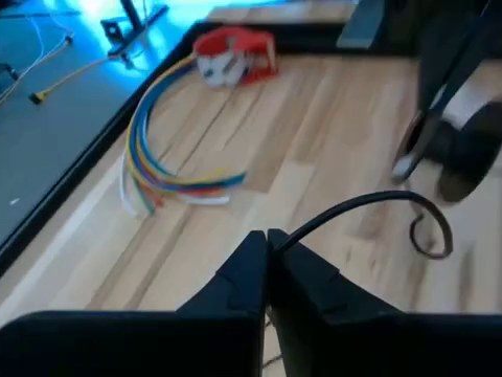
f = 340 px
Prompt: How broad is the red tape dispenser, in millimeters? No need to be exact.
Response: 120

